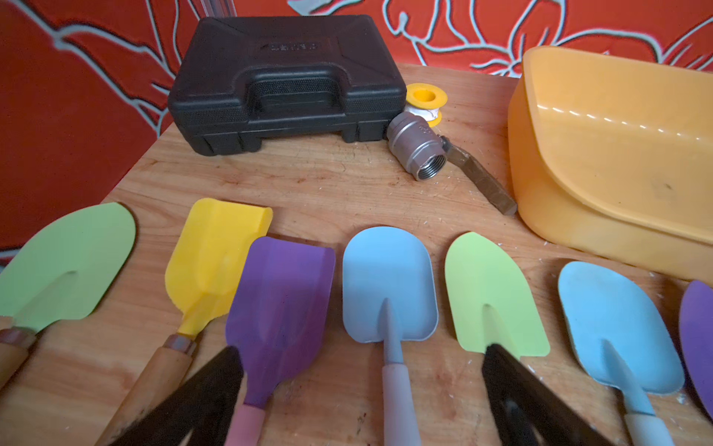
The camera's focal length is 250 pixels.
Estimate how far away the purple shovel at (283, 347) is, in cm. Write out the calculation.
Physical size ~ 6.3 cm
Edges: (226, 337), (317, 353)
Size in pixels = sqrt((317 - 226)**2 + (353 - 337)**2) = 92 px
Depth = focal length * physical size / size in pixels = 250 * 6.3 / 92 = 17.1 cm
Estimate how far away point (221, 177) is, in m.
0.262
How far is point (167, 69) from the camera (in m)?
0.344
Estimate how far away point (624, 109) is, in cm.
32.4
